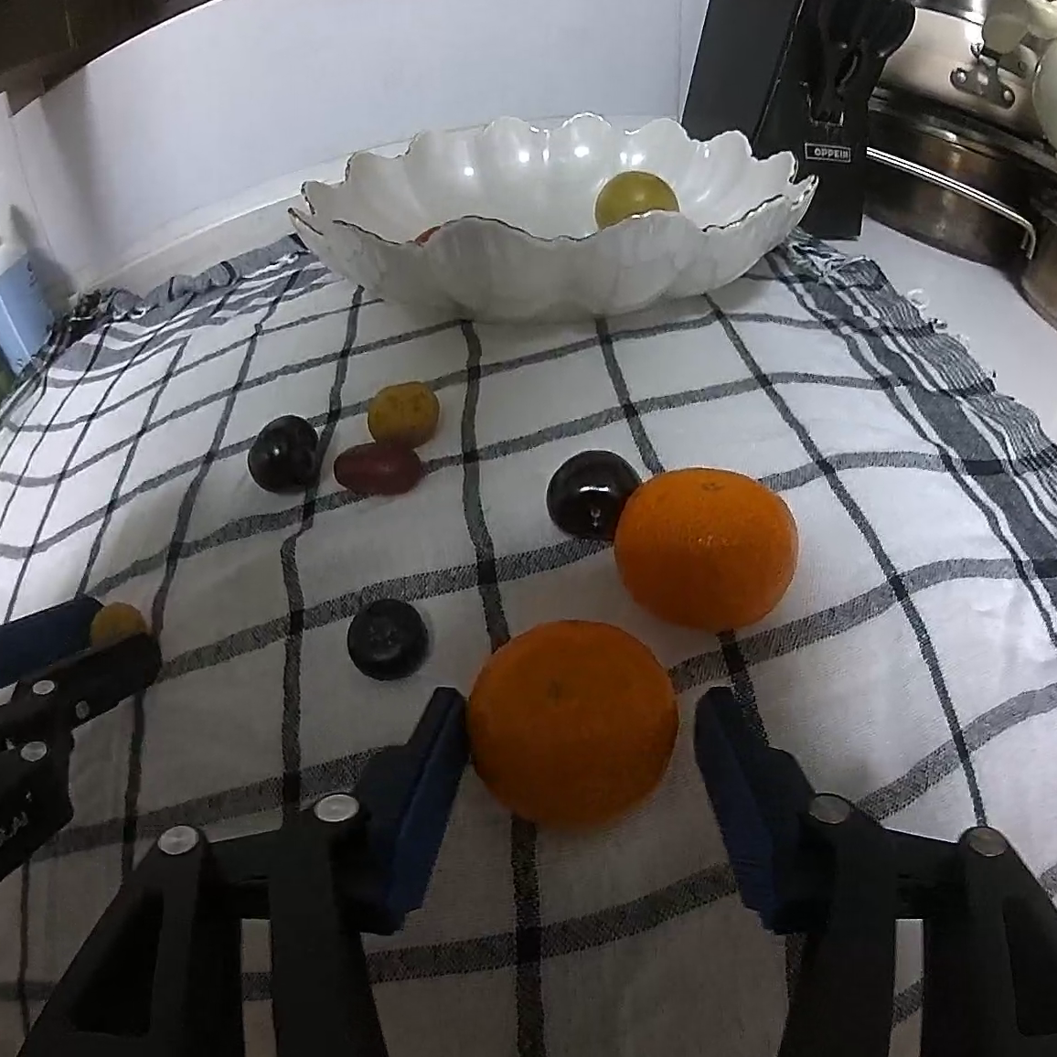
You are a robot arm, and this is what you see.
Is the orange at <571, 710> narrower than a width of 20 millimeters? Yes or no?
No
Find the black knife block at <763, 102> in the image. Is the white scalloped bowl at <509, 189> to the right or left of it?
Left
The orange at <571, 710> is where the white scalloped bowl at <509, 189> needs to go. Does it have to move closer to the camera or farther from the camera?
Closer
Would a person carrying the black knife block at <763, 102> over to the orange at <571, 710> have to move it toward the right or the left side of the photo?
Left
